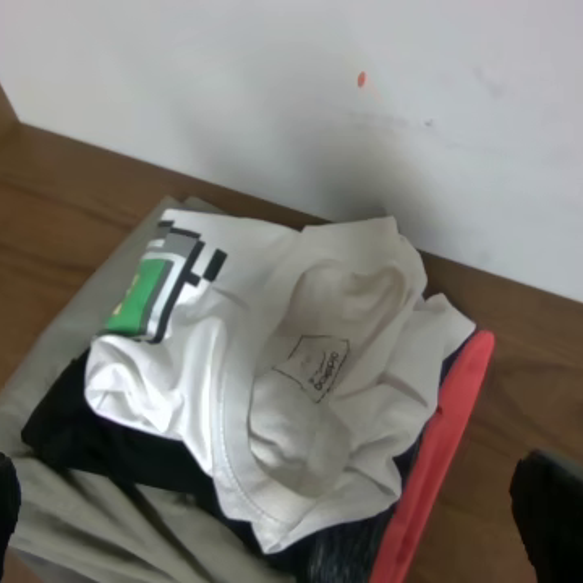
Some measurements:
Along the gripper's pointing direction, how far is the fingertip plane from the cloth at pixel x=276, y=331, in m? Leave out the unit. 0.234
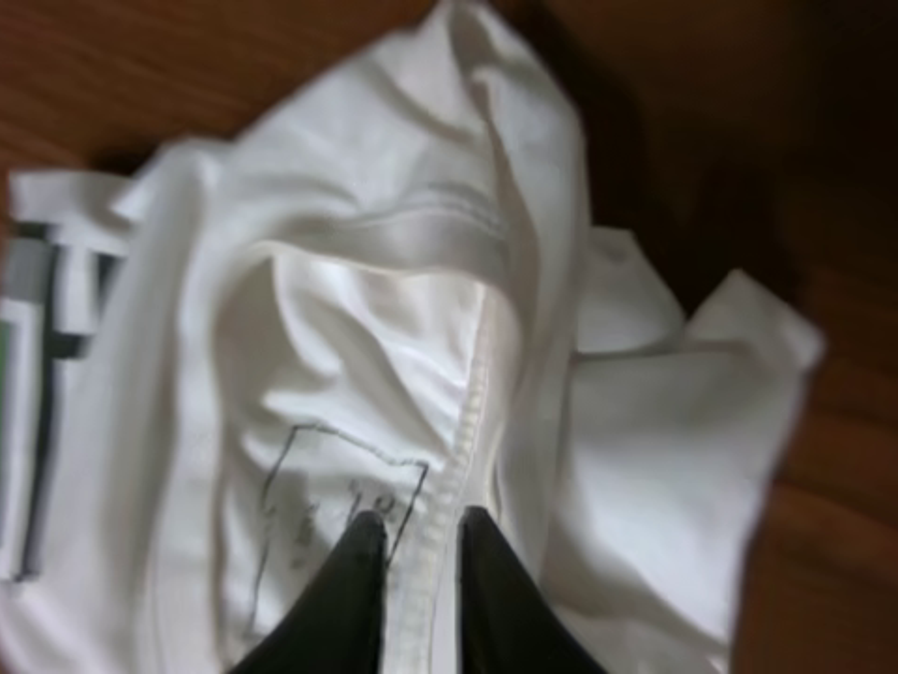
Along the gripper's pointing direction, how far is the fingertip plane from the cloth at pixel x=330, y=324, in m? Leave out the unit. 0.084
